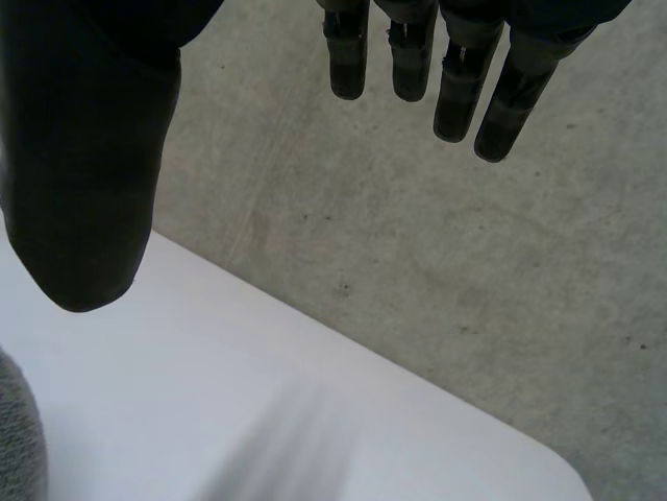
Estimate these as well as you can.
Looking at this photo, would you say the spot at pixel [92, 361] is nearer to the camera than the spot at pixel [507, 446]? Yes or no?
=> Yes
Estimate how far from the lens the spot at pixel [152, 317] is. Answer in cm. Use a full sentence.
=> In camera coordinates, the spot at pixel [152, 317] has a depth of 50.7 cm.
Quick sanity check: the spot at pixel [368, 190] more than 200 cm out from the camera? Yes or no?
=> No
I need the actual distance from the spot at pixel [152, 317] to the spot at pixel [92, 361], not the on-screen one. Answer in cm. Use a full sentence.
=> The actual distance between the spot at pixel [152, 317] and the spot at pixel [92, 361] is close to 11.1 cm.
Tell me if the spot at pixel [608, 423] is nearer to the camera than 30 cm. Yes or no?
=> No
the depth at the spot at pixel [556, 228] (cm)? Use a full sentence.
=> The picture puts the spot at pixel [556, 228] at a depth of 60.4 cm.
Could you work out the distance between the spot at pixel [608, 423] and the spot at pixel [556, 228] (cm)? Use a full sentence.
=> The real-world distance between the spot at pixel [608, 423] and the spot at pixel [556, 228] is approximately 31.4 cm.
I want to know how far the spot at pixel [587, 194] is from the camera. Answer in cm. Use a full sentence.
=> The scene depth at the spot at pixel [587, 194] is 58.8 cm.
